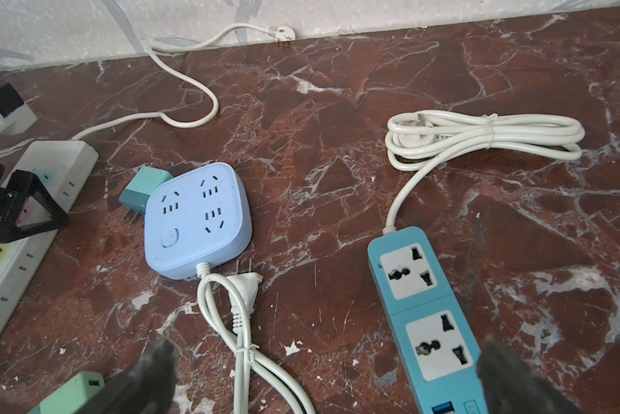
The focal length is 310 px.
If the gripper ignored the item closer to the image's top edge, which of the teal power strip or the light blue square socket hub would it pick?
the teal power strip
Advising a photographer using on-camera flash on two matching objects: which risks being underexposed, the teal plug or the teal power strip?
the teal plug
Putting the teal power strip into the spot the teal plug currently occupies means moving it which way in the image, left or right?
left
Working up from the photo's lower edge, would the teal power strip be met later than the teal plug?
no
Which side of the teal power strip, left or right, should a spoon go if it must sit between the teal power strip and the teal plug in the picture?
left
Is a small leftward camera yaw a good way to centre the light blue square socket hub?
yes
